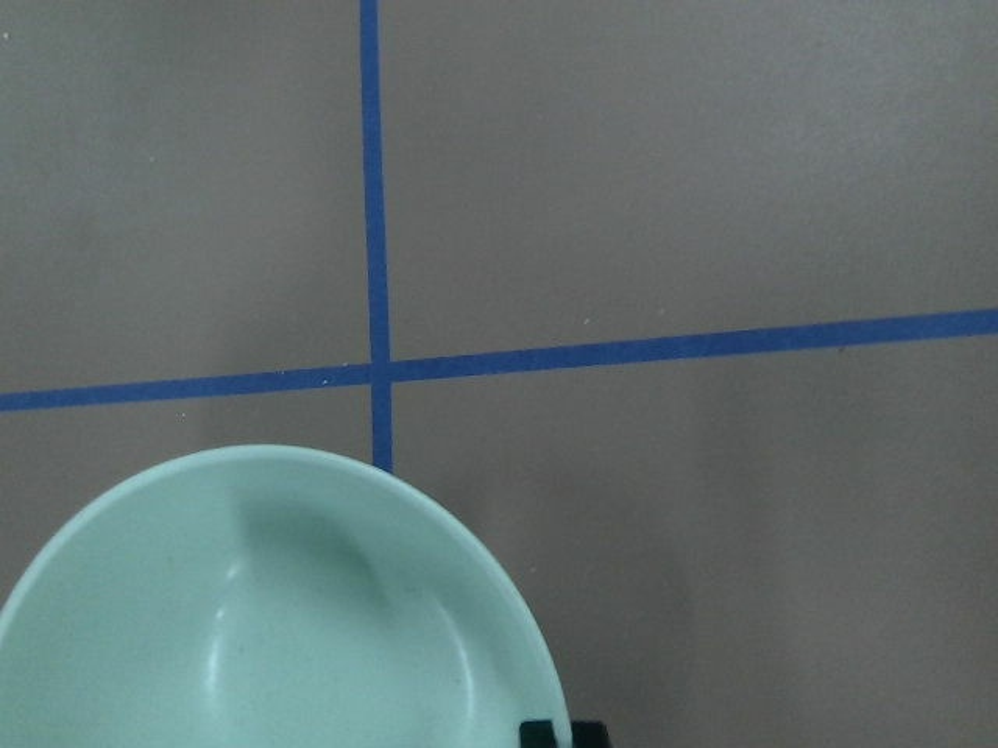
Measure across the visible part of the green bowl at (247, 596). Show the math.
Real span ≈ 12.1 cm
Edge pixels: (11, 596), (520, 596)
Apparent span = 520 - 11 = 509 px
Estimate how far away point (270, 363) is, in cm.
35.0
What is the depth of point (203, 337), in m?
0.362
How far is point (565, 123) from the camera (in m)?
0.330
